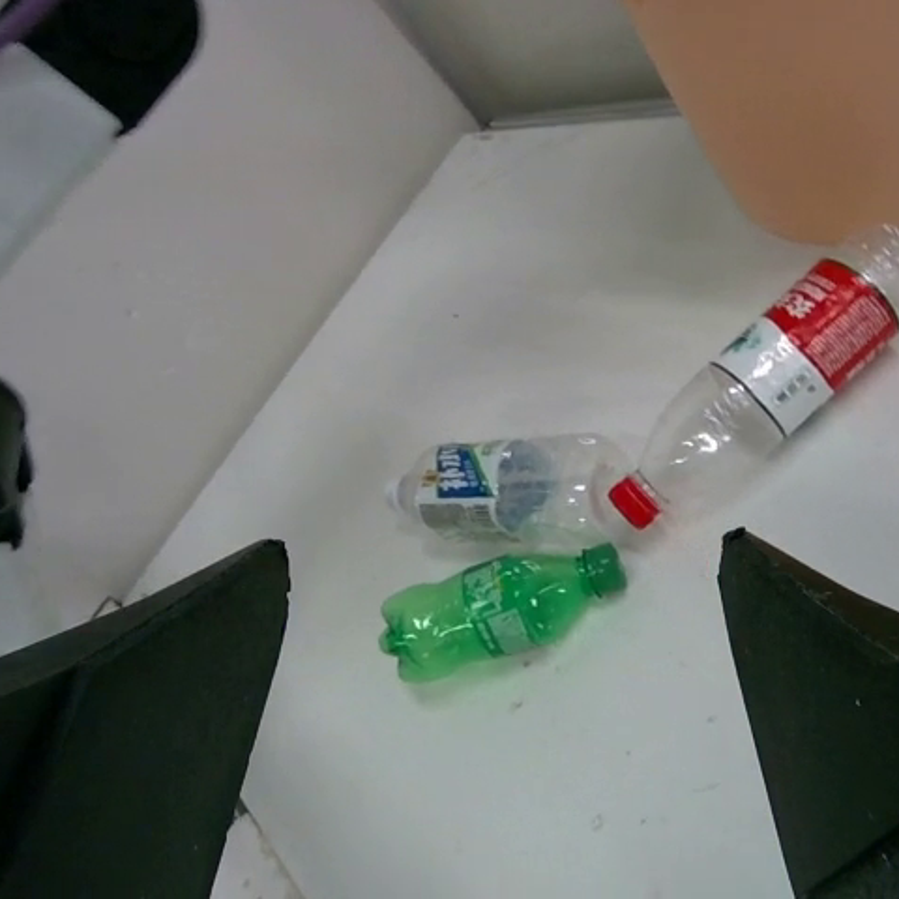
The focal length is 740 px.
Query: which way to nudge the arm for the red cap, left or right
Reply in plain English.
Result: Should be right.
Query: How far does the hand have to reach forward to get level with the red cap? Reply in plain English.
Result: Still 18.2 centimeters.
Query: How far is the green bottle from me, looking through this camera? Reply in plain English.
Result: Looks like 44.5 centimeters.
